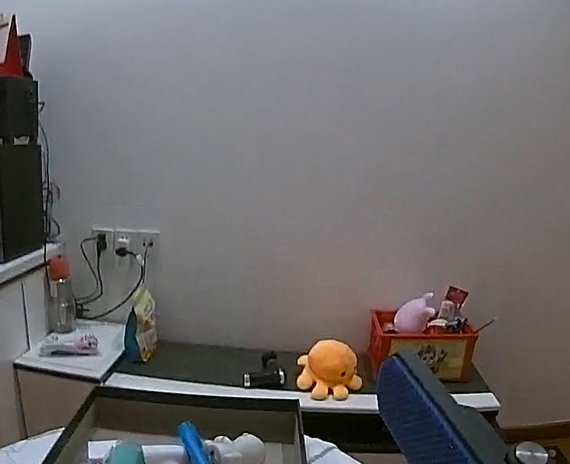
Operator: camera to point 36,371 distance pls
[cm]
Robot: 125.3 cm
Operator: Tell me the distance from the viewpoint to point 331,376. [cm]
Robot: 132.8 cm
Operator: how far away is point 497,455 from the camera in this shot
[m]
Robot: 0.081 m
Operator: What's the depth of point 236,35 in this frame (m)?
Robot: 1.469 m
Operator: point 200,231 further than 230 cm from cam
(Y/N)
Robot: N
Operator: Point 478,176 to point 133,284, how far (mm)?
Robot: 1236 mm
